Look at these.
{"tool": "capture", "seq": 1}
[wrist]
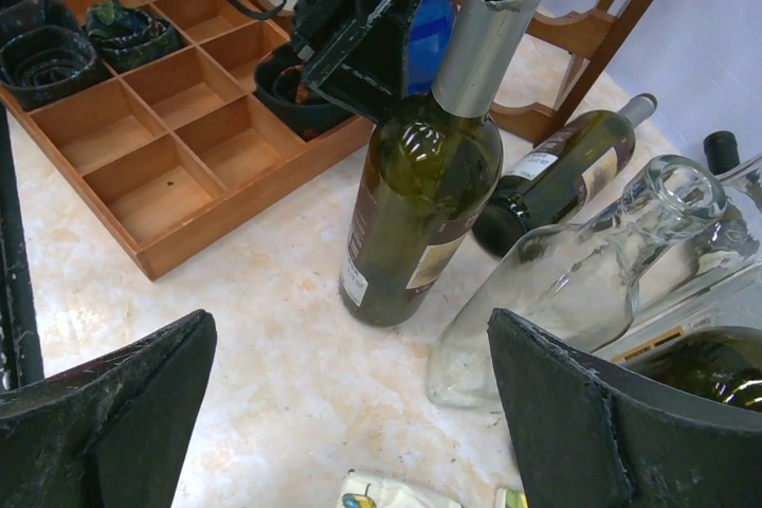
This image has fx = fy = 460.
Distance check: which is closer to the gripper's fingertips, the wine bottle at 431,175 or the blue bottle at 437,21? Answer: the wine bottle
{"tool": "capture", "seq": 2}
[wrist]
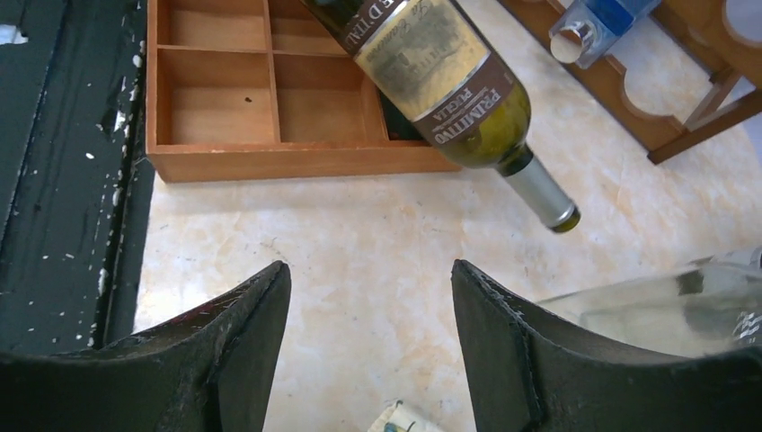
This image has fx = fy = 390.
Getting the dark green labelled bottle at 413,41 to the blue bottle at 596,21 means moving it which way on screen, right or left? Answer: right
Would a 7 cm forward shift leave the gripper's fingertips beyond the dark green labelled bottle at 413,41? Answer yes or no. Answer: no
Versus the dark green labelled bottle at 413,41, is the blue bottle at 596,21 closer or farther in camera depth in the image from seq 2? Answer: farther
